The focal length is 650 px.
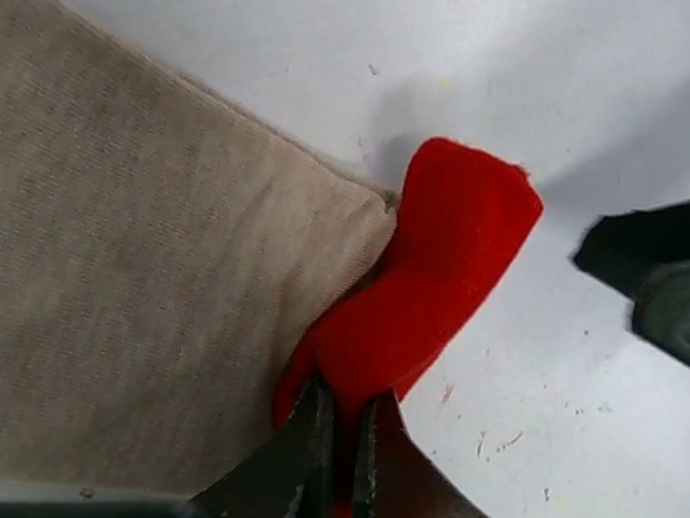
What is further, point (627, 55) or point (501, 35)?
point (627, 55)

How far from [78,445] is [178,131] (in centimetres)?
6.5

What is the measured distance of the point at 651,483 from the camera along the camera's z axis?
0.954 feet

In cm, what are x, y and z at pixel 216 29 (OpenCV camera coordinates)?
(-2.5, -4.5, 13.4)

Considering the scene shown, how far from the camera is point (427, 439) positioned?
19.0 centimetres

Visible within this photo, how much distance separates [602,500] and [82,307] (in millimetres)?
232

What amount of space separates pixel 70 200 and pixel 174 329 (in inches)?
1.30

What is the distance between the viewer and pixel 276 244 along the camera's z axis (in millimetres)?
149

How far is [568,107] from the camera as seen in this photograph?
0.206 meters

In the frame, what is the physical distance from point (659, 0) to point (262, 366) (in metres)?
0.190

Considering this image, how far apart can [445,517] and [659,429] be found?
25.6 centimetres

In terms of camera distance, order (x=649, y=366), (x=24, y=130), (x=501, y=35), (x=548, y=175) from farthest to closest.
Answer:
1. (x=649, y=366)
2. (x=548, y=175)
3. (x=501, y=35)
4. (x=24, y=130)

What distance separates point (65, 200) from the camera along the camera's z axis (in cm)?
12.1

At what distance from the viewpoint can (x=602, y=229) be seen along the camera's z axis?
16.3cm

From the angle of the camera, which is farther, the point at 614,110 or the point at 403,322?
the point at 614,110

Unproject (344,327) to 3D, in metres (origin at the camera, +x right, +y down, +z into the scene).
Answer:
(0.000, 0.015, 0.139)

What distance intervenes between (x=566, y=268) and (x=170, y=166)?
0.142m

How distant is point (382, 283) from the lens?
0.145 m

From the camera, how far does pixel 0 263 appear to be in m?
0.116

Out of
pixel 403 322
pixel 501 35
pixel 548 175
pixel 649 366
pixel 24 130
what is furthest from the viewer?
pixel 649 366

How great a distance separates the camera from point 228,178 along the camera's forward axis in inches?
5.50

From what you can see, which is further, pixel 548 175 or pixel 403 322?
pixel 548 175

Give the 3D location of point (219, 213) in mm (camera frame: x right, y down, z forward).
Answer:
(-26, -9, 140)
